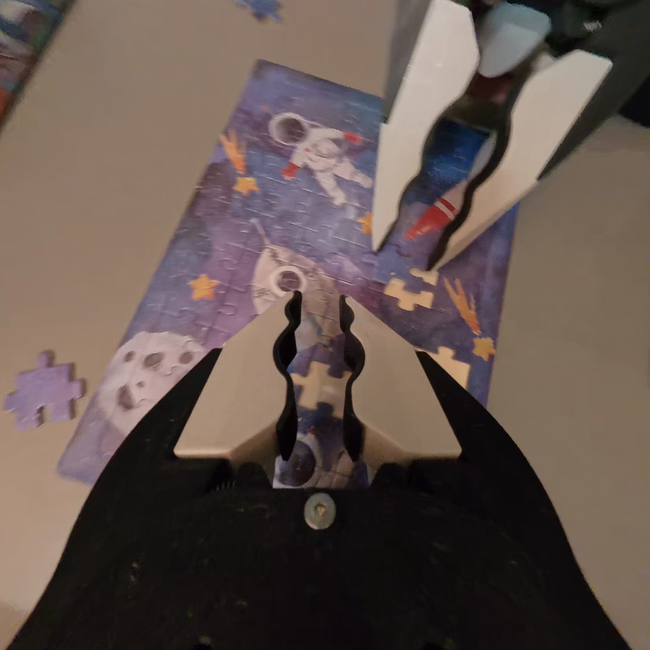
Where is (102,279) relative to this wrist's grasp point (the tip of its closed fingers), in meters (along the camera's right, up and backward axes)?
(-0.134, 0.013, -0.011)

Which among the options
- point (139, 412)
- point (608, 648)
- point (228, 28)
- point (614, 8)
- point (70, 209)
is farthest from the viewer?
point (228, 28)

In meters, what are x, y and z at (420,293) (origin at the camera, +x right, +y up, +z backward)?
(0.061, 0.020, -0.175)

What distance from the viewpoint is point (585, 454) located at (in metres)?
0.161

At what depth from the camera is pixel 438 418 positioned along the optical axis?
72 millimetres

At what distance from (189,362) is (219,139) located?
154 mm

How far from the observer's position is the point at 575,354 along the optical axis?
17.4 cm

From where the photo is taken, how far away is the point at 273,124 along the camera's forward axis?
0.640 ft

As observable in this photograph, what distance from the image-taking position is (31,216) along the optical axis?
0.169 meters

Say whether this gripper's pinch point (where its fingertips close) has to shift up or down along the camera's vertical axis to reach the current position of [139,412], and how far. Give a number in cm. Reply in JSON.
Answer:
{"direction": "down", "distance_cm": 6.2}

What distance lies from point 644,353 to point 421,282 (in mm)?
152

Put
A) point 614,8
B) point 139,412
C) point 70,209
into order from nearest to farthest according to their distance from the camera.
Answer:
point 614,8, point 139,412, point 70,209

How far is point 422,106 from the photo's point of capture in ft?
0.387

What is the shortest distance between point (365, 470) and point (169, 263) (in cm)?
16.8

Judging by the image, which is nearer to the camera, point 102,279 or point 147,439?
point 147,439

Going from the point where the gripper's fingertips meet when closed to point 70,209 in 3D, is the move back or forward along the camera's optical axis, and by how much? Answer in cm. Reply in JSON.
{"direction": "forward", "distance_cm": 1.9}

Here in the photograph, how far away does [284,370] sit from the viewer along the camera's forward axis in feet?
0.289

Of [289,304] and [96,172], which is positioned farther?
[96,172]

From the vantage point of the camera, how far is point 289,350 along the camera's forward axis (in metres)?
0.096

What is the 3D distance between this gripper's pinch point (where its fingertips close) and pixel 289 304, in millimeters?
35

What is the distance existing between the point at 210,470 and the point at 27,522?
0.156 metres

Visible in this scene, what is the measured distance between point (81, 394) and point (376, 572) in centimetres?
17.6

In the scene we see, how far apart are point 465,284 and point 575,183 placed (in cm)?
12.4

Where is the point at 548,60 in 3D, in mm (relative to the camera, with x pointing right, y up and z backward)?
(93, 110, -113)

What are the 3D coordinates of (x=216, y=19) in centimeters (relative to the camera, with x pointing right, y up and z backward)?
(-8.4, 23.8, -21.2)

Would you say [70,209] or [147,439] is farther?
[70,209]

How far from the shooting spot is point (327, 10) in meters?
0.222
